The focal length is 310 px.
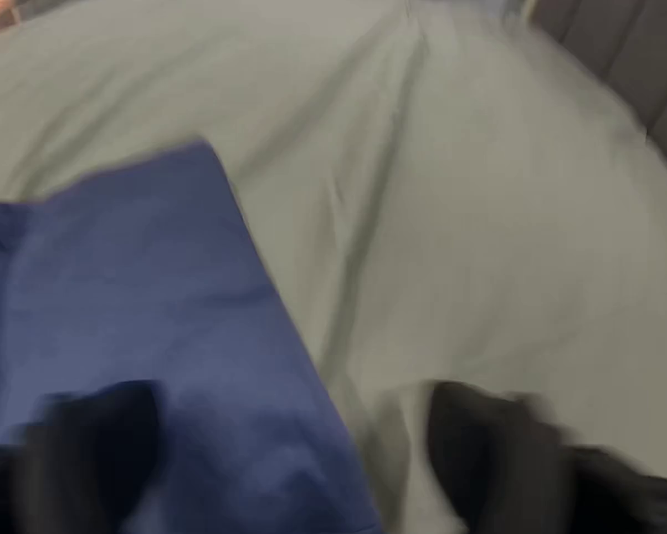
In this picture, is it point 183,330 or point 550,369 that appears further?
point 550,369

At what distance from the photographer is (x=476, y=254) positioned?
0.159 meters

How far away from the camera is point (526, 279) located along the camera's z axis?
0.158m

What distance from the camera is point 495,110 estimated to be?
0.251 m

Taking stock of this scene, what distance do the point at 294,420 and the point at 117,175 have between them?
0.515 ft

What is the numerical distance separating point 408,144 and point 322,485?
19.3cm

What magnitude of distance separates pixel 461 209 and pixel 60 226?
0.735 ft

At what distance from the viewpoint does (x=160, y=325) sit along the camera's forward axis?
0.365 feet

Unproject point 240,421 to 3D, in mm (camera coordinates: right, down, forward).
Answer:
(-32, 56, 101)

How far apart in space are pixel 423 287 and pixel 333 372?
0.058 meters

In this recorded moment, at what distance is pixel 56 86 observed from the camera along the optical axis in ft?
0.603

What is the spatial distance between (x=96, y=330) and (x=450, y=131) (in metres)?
0.250

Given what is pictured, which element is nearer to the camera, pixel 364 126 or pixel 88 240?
pixel 88 240

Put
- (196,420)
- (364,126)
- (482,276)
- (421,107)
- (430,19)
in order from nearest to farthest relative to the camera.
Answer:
(196,420), (482,276), (364,126), (421,107), (430,19)

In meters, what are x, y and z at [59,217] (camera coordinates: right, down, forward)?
(-0.147, -0.025, 0.125)

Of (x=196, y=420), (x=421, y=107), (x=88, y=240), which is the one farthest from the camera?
(x=421, y=107)

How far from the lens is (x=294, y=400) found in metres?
0.109

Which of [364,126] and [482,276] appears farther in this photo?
[364,126]

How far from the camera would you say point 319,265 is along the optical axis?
13.9cm

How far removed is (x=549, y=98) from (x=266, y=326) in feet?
1.423

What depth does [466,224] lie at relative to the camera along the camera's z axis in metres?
0.168

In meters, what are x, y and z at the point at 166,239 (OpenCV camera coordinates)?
(-0.076, -0.012, 0.130)

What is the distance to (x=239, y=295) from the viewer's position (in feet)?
0.409
